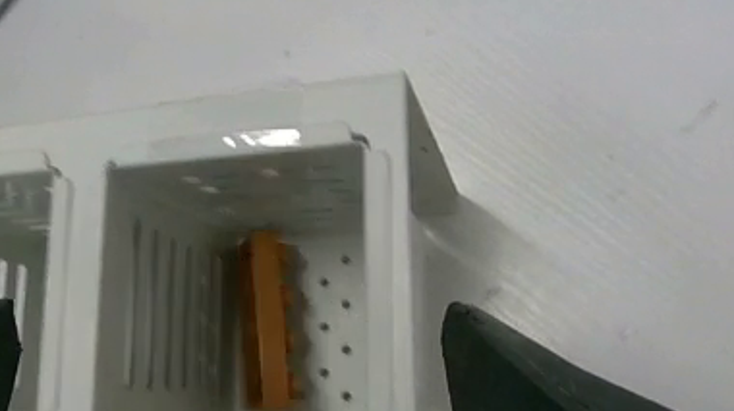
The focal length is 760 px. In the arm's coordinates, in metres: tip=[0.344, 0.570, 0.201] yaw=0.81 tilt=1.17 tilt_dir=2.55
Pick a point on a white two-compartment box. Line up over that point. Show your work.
White two-compartment box: at (109, 220)
Where the gripper would land: (402, 380)
Offset right in the image ≈ -0.054 m
Offset up in the image ≈ 0.037 m
Image right, in the arm's axes = (cos(yaw), sin(yaw)) = (cos(0.81), sin(0.81)) = (0.689, 0.724)
Image up, in the arm's axes = (-sin(yaw), cos(yaw)) = (-0.724, 0.689)
Move = offset right × image right + offset up × image up = -0.054 × (0.689, 0.724) + 0.037 × (-0.724, 0.689) = (-0.064, -0.014) m
New position = tip + move = (0.344, 0.570) + (-0.064, -0.014) = (0.280, 0.556) m
Length of the move = √((-0.064)² + (-0.014)²) = 0.066 m
Lined up before moving (within 0.02 m)? 0.066 ≥ 0.02, so no
